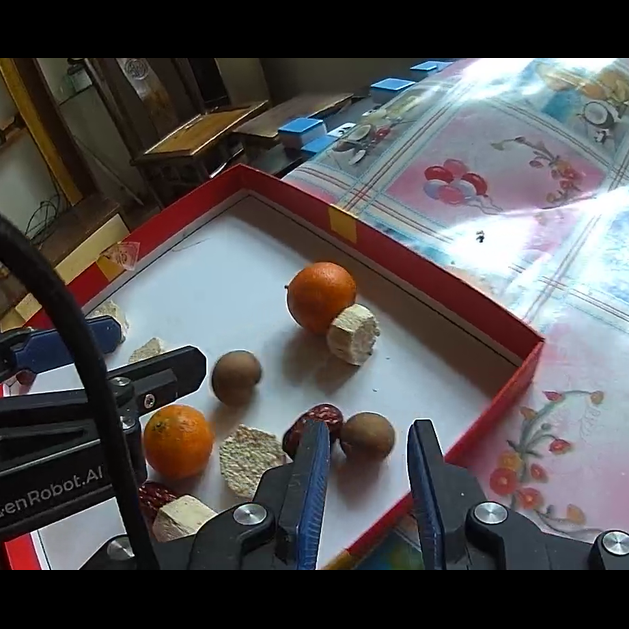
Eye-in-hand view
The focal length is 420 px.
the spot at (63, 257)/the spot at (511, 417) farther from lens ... The spot at (63, 257)
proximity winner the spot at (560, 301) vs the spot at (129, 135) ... The spot at (560, 301)
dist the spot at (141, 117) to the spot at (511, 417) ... 1.7 meters
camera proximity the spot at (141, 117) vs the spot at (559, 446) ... The spot at (559, 446)
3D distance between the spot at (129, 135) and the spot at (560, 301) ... 1.6 meters
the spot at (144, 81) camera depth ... 1.4 meters
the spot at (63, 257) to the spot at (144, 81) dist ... 0.7 meters
